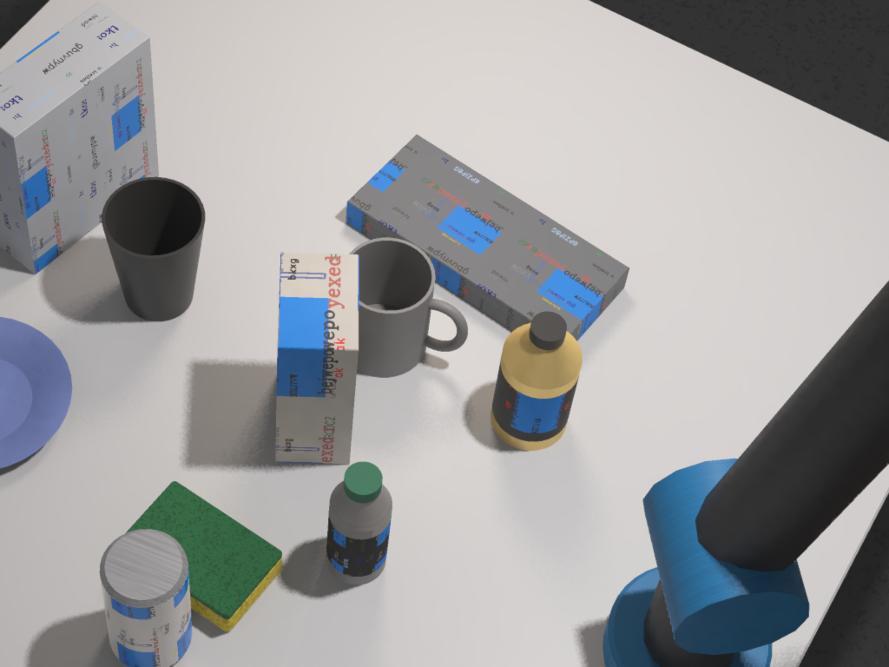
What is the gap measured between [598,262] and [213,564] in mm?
459

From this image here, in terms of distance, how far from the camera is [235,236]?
1783mm

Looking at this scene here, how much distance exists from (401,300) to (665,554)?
0.42 meters

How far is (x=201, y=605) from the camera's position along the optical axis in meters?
1.55

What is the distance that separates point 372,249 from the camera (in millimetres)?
1676

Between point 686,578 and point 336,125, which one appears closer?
point 686,578

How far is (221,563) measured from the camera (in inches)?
61.38

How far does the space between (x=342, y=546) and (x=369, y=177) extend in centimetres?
43.2

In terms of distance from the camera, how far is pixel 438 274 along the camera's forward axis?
1.76 meters

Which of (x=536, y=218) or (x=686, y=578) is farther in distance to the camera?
(x=536, y=218)

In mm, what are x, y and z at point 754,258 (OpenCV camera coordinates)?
(292, -71, 1817)

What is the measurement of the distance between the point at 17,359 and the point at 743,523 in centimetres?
67.7

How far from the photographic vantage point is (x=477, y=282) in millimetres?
1735

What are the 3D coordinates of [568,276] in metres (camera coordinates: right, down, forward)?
(0.112, -0.052, 1.747)

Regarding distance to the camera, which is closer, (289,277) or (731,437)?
(289,277)

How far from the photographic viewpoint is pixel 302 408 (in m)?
1.58

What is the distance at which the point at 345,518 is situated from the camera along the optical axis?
1.51 metres
